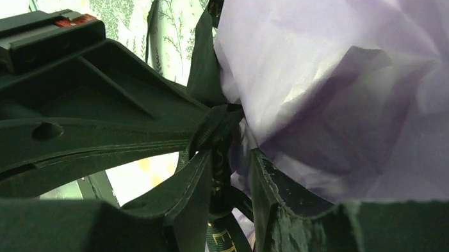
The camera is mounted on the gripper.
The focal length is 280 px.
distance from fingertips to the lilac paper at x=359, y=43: 0.085 m
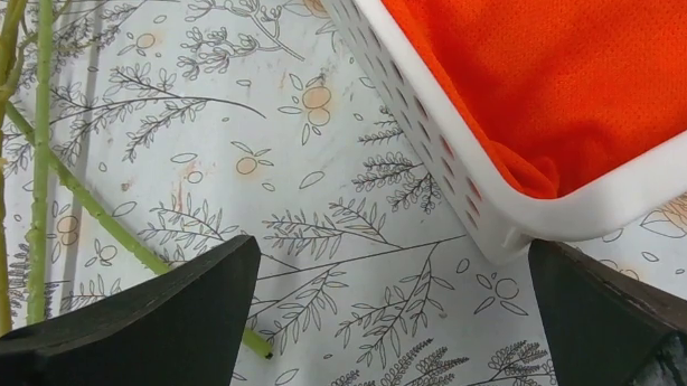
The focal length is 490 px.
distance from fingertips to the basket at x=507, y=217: 0.055 m
